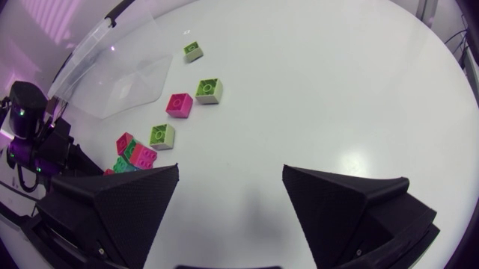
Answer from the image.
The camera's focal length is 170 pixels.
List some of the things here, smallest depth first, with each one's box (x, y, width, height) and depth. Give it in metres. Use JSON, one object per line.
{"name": "clear plastic container", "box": [48, 0, 124, 119], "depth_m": 0.209}
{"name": "pink toy block", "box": [129, 143, 28, 26], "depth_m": 0.217}
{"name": "light green toy block", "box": [150, 124, 25, 26], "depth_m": 0.229}
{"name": "light green toy block", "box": [113, 156, 22, 17], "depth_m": 0.234}
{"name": "light green toy block", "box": [195, 78, 28, 27], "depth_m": 0.243}
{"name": "pink toy block", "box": [166, 93, 26, 25], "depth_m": 0.246}
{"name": "pink toy block", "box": [116, 132, 17, 23], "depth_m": 0.258}
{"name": "light green toy block", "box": [183, 41, 21, 21], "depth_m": 0.299}

